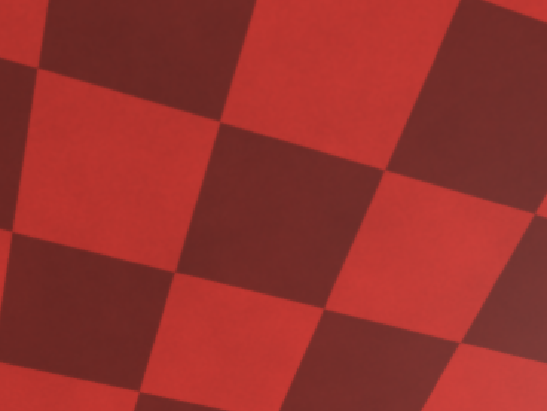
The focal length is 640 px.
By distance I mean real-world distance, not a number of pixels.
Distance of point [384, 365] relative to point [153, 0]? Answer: 7.9 cm.
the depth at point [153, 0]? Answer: 9.4 cm.
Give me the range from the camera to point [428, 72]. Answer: 10.2 cm.
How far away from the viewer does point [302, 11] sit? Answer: 9.6 cm.
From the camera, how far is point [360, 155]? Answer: 10.6 cm.
